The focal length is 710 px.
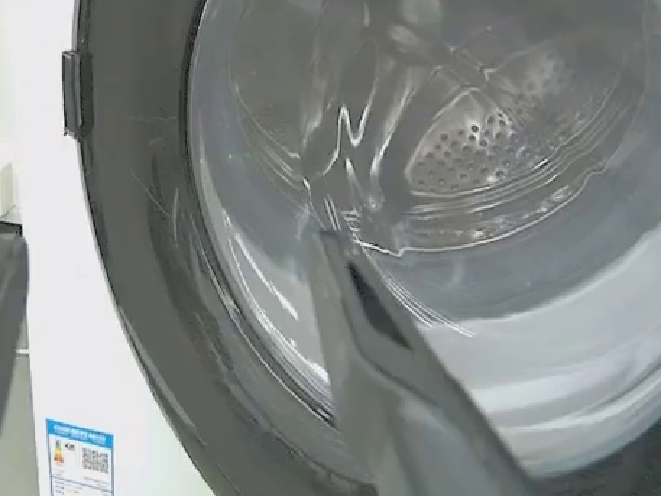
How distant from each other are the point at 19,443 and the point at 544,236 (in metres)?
0.61

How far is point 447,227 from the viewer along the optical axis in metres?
0.54

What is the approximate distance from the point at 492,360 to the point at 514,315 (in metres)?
0.04

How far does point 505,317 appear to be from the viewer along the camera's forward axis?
0.55 m

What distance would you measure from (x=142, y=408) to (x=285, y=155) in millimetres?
263

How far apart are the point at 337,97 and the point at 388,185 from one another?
0.246 feet

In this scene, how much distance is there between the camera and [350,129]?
52.0 cm

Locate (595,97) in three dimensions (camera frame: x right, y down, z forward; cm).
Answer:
(16.8, -9.8, 49.3)

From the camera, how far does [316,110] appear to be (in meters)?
0.51

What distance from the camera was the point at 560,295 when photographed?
0.54 metres

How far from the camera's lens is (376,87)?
50.5cm

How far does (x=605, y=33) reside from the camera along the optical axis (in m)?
0.47

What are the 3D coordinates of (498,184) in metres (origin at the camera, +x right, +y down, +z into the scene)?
(0.114, -0.045, 0.525)

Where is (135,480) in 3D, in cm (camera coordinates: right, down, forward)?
(-18.4, 22.1, 65.5)

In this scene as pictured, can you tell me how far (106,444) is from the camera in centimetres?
63.9

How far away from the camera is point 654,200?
0.51 meters

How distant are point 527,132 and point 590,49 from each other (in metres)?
0.06
